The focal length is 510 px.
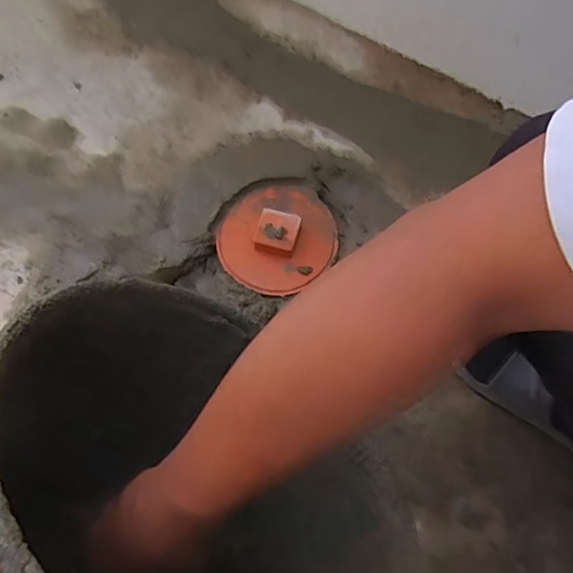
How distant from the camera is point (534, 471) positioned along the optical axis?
605 millimetres

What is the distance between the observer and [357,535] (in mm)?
410

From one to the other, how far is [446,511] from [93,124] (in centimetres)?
73.7

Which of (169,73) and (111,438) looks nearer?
(111,438)

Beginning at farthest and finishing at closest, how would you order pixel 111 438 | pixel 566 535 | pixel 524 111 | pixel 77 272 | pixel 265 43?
1. pixel 265 43
2. pixel 524 111
3. pixel 77 272
4. pixel 566 535
5. pixel 111 438

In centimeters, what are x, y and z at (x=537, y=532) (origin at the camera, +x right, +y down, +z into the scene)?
(28.6, 28.0, 58.2)

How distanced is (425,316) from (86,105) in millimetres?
765

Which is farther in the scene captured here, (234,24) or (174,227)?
(234,24)

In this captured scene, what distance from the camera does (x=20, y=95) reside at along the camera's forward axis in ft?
2.72

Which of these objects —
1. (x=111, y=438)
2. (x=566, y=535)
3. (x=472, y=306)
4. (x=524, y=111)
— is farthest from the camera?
(x=524, y=111)

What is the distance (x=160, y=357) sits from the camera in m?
0.47

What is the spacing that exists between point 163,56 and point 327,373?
76.3 cm

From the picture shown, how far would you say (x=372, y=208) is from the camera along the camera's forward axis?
0.75 meters

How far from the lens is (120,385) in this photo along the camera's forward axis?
469 mm

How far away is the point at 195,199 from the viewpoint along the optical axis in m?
0.74

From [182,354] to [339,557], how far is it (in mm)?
218

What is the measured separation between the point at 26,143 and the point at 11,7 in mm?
295

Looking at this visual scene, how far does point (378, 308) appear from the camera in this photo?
22.1 cm

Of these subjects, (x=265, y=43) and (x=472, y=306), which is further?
(x=265, y=43)

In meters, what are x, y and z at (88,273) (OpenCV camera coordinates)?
(-0.275, -0.017, 0.707)

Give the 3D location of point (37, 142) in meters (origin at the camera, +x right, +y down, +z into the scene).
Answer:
(-0.383, -0.221, 0.784)

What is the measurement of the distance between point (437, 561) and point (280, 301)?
363mm

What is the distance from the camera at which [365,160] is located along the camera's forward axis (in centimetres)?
77.2
